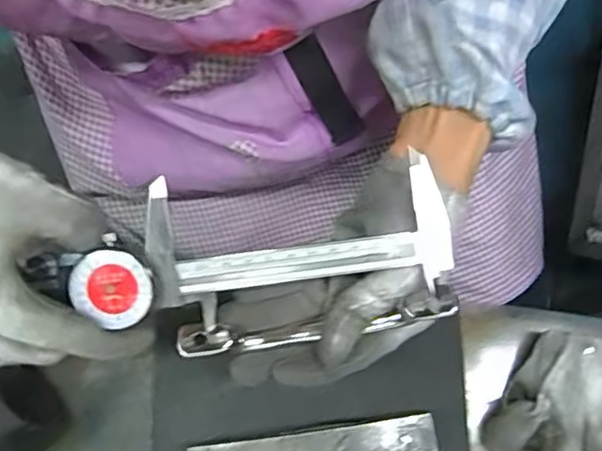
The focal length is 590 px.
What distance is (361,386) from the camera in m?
0.396

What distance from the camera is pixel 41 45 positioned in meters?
0.473

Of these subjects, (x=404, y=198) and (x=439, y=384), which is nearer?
(x=404, y=198)

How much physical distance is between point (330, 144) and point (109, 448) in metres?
0.255

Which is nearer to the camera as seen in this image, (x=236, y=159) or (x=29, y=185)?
(x=29, y=185)

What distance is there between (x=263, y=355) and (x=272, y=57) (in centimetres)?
18.6

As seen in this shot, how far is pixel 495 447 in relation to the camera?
1.172 ft

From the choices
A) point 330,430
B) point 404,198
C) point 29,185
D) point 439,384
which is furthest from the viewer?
point 439,384

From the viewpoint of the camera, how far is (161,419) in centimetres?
40.7

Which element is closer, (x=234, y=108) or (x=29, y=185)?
(x=29, y=185)

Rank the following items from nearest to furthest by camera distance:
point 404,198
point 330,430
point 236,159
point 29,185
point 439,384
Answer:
point 29,185 < point 404,198 < point 330,430 < point 439,384 < point 236,159

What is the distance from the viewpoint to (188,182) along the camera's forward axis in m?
0.476

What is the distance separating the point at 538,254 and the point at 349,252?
34.7 centimetres

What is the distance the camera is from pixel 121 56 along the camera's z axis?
395mm

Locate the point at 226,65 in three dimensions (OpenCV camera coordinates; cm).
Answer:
(-4.3, -9.6, 37.4)

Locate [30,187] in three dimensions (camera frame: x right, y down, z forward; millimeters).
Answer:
(-104, -14, 249)

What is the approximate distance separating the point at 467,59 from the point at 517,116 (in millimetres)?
40

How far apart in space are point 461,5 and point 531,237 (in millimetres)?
305

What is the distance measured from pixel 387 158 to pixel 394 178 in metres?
0.016

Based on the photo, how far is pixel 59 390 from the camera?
418 mm

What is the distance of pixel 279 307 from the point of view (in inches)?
12.84

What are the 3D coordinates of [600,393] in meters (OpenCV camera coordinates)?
(0.176, 0.098, 0.324)

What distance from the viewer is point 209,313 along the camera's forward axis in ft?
0.951
